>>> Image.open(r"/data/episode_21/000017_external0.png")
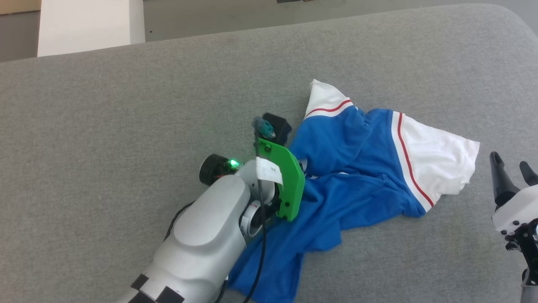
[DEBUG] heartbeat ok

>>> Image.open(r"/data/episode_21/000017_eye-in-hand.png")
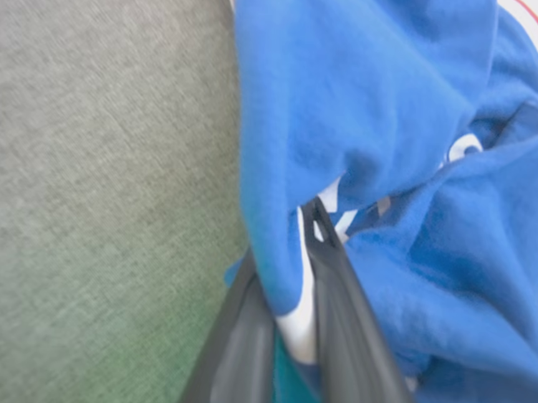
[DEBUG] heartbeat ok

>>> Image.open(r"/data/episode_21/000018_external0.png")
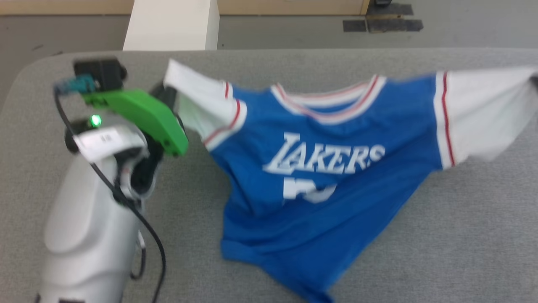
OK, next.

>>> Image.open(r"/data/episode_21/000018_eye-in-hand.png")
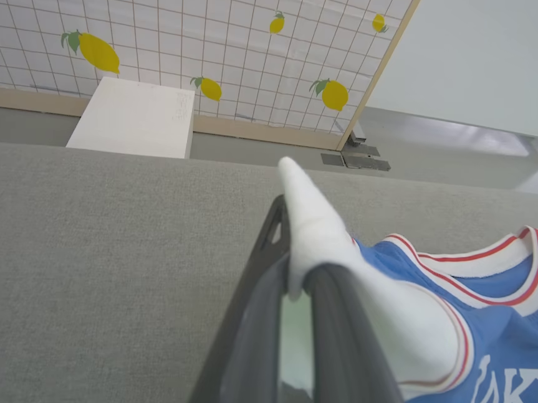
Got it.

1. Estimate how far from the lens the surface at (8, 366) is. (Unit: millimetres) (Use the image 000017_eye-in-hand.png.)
86 millimeters
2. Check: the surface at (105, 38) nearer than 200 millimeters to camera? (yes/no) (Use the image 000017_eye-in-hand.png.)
Yes
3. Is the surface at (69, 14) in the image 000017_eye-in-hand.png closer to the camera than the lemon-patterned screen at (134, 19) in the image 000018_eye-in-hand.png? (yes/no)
Yes
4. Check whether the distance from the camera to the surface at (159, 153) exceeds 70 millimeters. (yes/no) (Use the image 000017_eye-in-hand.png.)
Yes
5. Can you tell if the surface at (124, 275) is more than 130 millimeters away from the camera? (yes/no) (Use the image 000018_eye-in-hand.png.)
Yes
